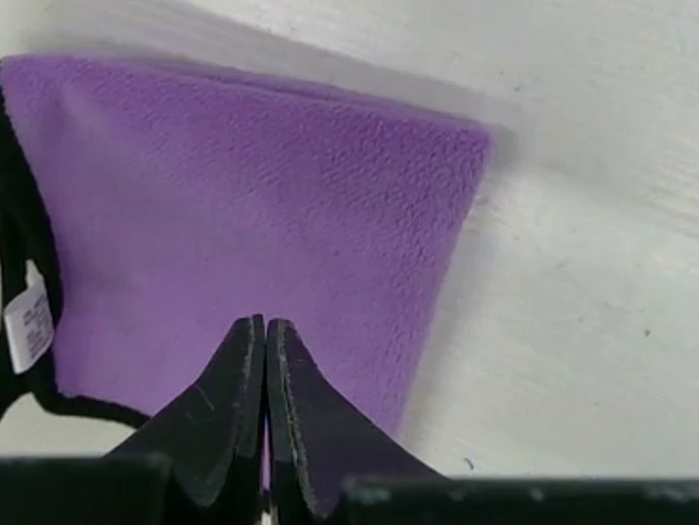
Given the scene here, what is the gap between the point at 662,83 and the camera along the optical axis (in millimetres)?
195

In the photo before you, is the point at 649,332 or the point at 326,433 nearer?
the point at 326,433

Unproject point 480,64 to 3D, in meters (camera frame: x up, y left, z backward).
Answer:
(0.053, -0.035, -0.203)

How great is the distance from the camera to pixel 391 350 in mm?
242

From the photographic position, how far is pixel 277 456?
0.271 ft

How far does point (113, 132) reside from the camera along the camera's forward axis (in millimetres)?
221

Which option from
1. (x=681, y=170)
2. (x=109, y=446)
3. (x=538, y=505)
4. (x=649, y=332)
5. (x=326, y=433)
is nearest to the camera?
(x=538, y=505)

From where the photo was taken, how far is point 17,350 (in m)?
0.237

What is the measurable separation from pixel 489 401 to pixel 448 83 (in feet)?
0.348

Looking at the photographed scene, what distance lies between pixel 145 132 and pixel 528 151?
0.112 meters

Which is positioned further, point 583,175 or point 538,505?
point 583,175

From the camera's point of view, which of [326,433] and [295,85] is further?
[295,85]

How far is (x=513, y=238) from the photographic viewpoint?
223mm

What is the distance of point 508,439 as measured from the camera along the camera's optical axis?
0.838 feet

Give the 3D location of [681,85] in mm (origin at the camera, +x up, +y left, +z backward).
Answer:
(45, -83, -194)

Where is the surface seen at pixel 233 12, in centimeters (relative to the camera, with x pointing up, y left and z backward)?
(7.3, 3.4, -21.2)

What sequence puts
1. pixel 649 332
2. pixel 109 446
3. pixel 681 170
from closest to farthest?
pixel 681 170
pixel 649 332
pixel 109 446

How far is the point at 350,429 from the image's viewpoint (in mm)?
91

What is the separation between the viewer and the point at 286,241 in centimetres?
23.1

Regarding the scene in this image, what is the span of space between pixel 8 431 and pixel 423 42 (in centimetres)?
25.2

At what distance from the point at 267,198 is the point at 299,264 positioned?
0.93 inches

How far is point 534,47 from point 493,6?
0.015 metres

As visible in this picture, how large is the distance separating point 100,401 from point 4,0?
0.146 m
